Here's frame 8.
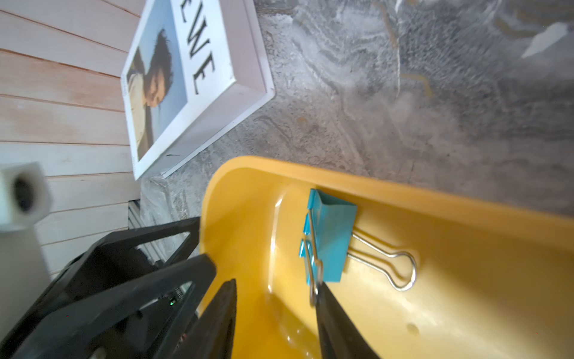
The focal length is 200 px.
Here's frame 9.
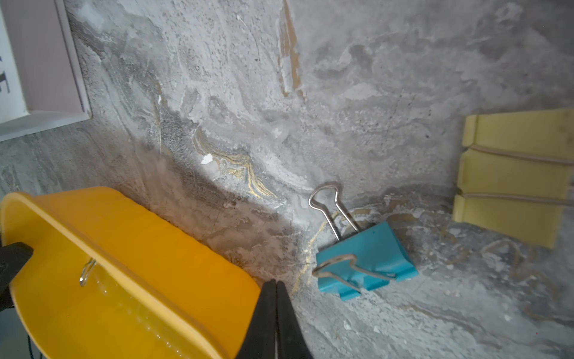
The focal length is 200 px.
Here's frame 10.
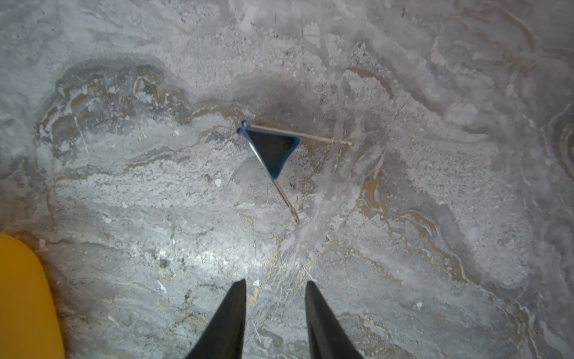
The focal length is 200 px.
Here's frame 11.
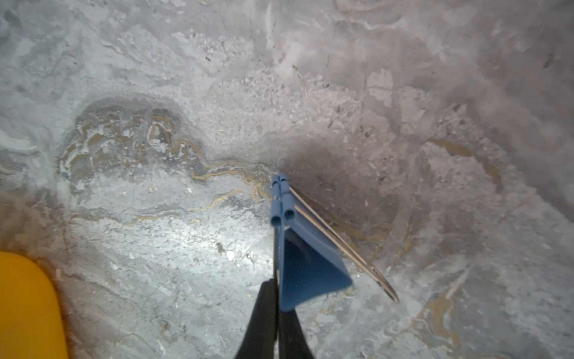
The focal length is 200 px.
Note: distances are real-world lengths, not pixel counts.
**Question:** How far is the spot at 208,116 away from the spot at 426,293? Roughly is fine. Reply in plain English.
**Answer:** Measured in 3D, the distance from the spot at 208,116 to the spot at 426,293 is 153 millimetres.

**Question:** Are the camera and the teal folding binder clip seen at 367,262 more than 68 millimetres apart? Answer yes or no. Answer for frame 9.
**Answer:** yes

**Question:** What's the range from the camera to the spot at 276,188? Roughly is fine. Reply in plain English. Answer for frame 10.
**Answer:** From the lens, the spot at 276,188 is about 160 millimetres away.

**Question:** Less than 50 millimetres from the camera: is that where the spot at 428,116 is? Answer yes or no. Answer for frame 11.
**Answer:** no

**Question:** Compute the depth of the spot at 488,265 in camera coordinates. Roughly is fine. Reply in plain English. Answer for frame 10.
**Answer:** The spot at 488,265 has a depth from the camera of 172 millimetres.

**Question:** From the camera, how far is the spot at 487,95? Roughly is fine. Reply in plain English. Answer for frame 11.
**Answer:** The scene depth at the spot at 487,95 is 91 millimetres.

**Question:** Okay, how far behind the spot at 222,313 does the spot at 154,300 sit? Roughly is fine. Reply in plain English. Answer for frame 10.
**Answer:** The range offset of the spot at 154,300 beyond the spot at 222,313 is 96 millimetres.

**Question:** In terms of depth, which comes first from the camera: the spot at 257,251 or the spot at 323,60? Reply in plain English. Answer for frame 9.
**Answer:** Comparing the spot at 257,251 and the spot at 323,60, the smaller distance from the camera belongs to the spot at 323,60.

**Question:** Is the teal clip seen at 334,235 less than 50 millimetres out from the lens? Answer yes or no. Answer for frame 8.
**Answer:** no

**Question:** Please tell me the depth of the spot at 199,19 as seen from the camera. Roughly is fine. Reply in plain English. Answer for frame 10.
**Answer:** The depth of the spot at 199,19 is 141 millimetres.

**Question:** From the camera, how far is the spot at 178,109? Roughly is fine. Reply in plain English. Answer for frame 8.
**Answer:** The spot at 178,109 is at a depth of 190 millimetres.

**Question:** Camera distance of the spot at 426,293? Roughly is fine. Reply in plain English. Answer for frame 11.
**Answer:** The spot at 426,293 is at a depth of 110 millimetres.

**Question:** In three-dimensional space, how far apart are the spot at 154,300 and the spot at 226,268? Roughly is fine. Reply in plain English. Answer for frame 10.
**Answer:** Going straight from the spot at 154,300 to the spot at 226,268 covers 68 millimetres.

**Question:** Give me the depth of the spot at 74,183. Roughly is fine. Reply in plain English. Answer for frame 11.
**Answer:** The spot at 74,183 appears at a camera distance of 143 millimetres.

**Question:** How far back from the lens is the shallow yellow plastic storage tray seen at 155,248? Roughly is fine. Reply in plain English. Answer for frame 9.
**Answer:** The range from the camera to the shallow yellow plastic storage tray seen at 155,248 is 147 millimetres.

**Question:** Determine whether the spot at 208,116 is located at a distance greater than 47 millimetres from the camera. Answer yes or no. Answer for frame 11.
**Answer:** yes

